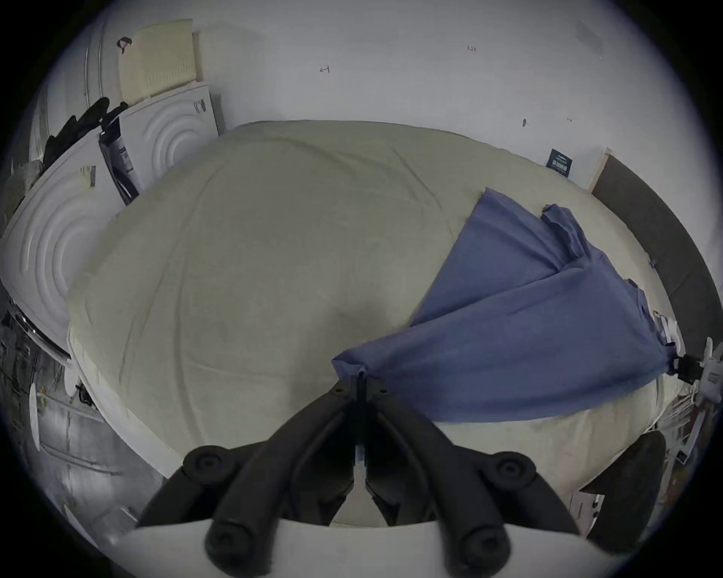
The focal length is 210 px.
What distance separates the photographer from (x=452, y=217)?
0.28 m

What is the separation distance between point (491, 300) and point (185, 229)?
0.43m

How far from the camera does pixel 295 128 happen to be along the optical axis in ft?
2.07

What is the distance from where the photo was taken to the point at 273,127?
676mm

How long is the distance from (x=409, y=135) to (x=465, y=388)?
0.76 meters

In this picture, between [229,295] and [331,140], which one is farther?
[331,140]

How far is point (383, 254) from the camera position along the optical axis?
23.0cm

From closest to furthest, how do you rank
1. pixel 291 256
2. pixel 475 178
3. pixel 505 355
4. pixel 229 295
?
pixel 505 355 → pixel 229 295 → pixel 291 256 → pixel 475 178

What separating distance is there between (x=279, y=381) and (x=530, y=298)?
0.27m

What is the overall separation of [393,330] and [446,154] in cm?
55.0

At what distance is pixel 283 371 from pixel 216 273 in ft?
0.47

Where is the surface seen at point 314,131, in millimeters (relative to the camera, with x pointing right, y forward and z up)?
(-163, 587, 542)

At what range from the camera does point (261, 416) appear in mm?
133

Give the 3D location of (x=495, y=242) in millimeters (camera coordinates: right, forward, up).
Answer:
(180, 249, 65)

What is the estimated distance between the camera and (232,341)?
0.16 metres

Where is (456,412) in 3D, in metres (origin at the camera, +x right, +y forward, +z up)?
(0.075, 0.142, -0.098)

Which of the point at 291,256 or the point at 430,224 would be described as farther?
the point at 430,224

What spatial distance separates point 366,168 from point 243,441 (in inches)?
16.96

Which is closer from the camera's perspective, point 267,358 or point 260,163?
point 267,358

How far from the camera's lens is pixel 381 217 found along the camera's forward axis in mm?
268

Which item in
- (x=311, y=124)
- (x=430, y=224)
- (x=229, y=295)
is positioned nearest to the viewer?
(x=229, y=295)

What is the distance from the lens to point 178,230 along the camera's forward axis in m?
0.26

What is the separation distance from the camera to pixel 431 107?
705 mm
